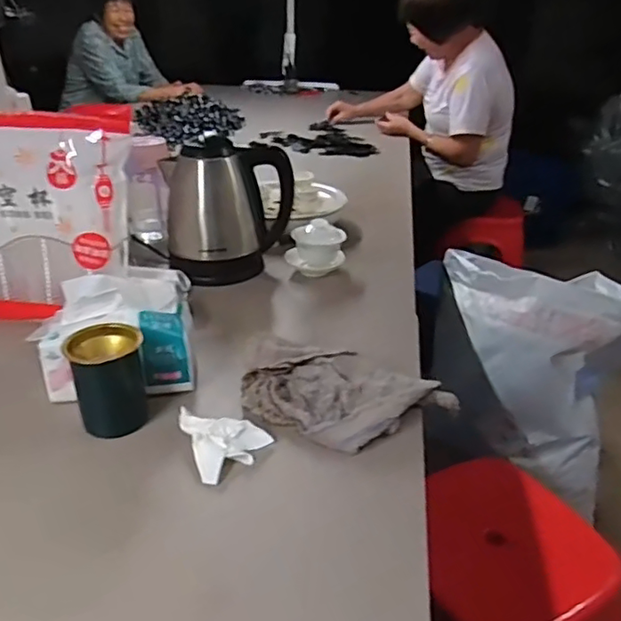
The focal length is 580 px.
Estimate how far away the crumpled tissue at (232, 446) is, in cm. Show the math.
Opposite edges: (191, 440), (274, 440)
Real size ≈ 8.6 cm
Size in the image = 274 - 191 = 83 px
Distance = focal length * real size / size in the image = 580 * 8.6 / 83 = 60.1 cm
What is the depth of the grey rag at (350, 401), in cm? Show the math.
Opposite edges: (257, 341), (456, 411)
Real size ≈ 23.6 cm
Size in the image = sqrt((456 - 257)^2 + (411 - 341)^2) = 211 px
Distance = focal length * real size / size in the image = 580 * 23.6 / 211 = 64.9 cm
